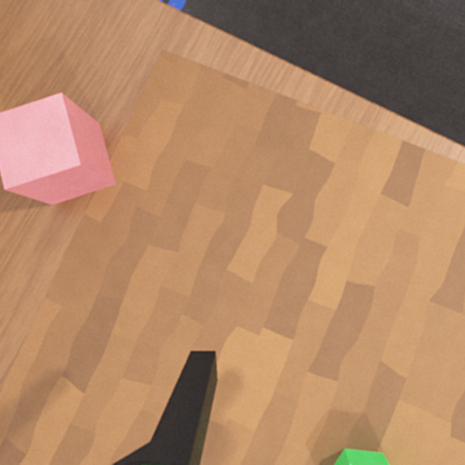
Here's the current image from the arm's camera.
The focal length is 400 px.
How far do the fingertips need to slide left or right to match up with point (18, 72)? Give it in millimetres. Approximately 198mm to the left.
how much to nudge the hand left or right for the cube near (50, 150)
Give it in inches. 5.7in to the left to line up with the cube near (50, 150).
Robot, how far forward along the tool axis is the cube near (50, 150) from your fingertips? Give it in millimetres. 126mm along the approach axis.
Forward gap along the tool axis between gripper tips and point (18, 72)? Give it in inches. Estimated 7.8in.
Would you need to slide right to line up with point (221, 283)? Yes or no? No.
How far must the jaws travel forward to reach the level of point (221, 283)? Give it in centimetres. Roughly 13.1cm ahead of the tips.
